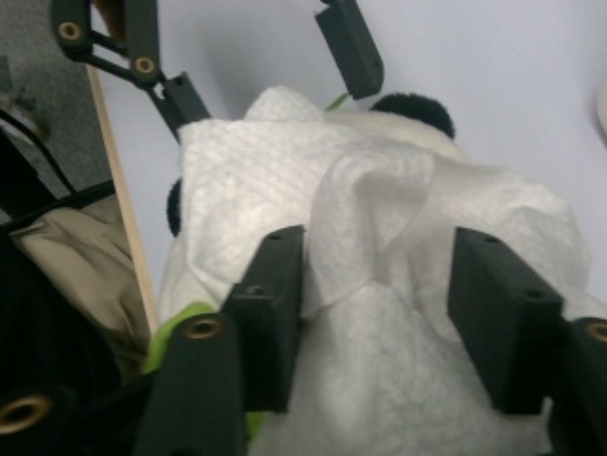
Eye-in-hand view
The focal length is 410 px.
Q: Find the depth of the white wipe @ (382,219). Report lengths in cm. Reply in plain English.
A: In camera coordinates, the white wipe @ (382,219) has a depth of 11.0 cm.
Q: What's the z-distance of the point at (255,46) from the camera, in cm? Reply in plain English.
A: The point at (255,46) appears at a camera distance of 29.9 cm.
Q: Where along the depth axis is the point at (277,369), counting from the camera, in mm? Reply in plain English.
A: The distance between the lens and the point at (277,369) is 74 mm.
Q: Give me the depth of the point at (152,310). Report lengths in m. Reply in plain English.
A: The camera sees the point at (152,310) at a depth of 0.234 m.
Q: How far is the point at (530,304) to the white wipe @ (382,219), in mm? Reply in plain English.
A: The segment joining the point at (530,304) and the white wipe @ (382,219) has a length of 48 mm.
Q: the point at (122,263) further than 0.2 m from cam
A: Yes.
